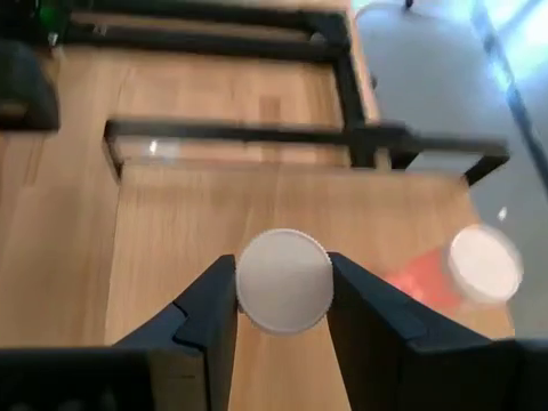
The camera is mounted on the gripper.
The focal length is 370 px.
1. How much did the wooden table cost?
The photo can't tell me that.
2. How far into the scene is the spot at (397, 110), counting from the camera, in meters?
1.629
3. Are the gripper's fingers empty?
No, they're holding something.
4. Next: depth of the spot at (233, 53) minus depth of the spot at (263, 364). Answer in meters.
0.260
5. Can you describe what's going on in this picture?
Black gripper fingers are holding an object with a round, whitish top above a light wooden surface. To the right is a reddish-pink object with a white round top, and a black frame runs across the surface further back. A grey floor is visible at the upper right, and the picture is a bit blurry.
